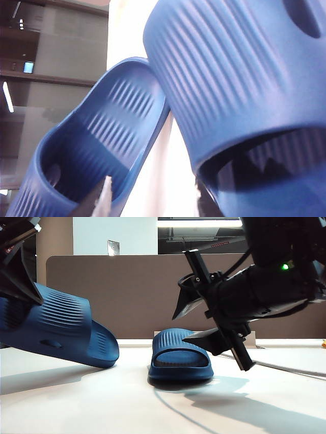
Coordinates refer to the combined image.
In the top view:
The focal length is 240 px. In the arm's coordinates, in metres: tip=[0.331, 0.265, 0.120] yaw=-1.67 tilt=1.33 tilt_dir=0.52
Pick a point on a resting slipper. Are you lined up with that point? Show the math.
Resting slipper: pixel (253, 66)
Spot straight below the gripper: (288, 184)
Offset right in the picture: about 0.021 m, ignoring height (the point only appears left of the landing spot because of the viewpoint)
Offset up in the picture: about 0.047 m
Picture right, in the arm's axes = (cos(yaw), sin(yaw)) = (cos(-1.67), sin(-1.67)) = (-0.099, -0.995)
Picture up, in the arm's axes = (-sin(yaw), cos(yaw)) = (0.995, -0.099)
Move = offset right * picture right + offset up * picture up = 0.021 * (-0.099, -0.995) + 0.047 * (0.995, -0.099) = (0.045, -0.026) m
Target = tip + move = (0.331, 0.265) + (0.045, -0.026) = (0.376, 0.239) m
Length of the move = sqrt(0.045^2 + (-0.026)^2) = 0.052 m
Lined up (within 0.02 m)? 0.052 >= 0.02, so no
